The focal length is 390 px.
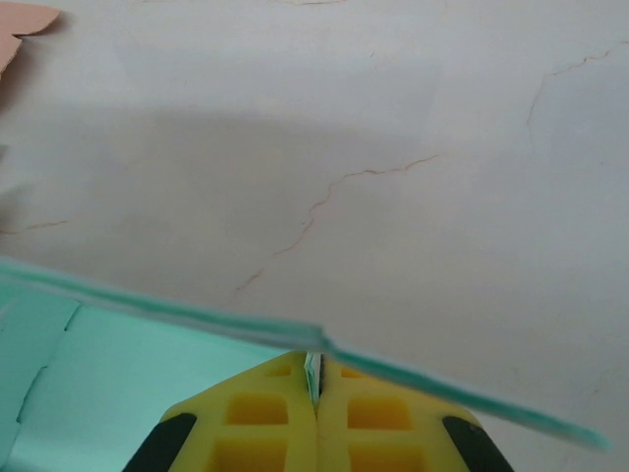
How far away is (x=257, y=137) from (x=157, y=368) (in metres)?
0.15

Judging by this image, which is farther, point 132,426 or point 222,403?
point 132,426

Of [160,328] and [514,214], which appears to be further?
[514,214]

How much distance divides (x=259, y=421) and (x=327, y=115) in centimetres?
22.6

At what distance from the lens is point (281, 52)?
293mm

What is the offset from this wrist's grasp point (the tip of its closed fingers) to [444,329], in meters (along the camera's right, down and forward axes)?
(0.068, 0.015, 0.107)

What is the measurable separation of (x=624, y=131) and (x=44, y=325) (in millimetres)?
368

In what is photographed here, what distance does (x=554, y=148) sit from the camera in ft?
0.81

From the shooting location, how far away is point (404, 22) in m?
0.30

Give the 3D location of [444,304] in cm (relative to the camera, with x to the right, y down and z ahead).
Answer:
(7.1, 3.7, 20.7)

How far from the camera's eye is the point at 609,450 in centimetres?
17.6

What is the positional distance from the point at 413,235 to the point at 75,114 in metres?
0.25

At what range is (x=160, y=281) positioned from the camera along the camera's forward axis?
0.22 meters

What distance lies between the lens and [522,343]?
19.7 cm

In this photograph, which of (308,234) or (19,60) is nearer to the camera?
(308,234)

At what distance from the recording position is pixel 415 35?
0.30 metres

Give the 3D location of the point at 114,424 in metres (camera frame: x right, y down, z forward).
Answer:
(-0.095, 0.090, 0.183)

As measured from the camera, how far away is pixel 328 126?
10.27 inches

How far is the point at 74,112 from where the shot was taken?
0.896 ft

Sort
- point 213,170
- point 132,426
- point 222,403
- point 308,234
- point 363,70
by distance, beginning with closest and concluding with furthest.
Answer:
point 222,403
point 132,426
point 308,234
point 213,170
point 363,70

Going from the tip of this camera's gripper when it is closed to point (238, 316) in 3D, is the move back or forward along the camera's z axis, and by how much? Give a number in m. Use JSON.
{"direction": "forward", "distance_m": 0.113}

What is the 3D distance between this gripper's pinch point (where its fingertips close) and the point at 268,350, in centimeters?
10.4

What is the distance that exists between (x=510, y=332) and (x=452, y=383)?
0.04 meters

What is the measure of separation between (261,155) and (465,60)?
0.553 ft

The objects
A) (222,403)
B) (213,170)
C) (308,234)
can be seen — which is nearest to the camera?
(222,403)

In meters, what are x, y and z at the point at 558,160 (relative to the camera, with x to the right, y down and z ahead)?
(0.157, -0.048, 0.244)

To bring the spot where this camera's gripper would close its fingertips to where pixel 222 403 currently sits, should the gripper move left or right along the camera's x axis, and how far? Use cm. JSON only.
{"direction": "left", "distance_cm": 1.7}
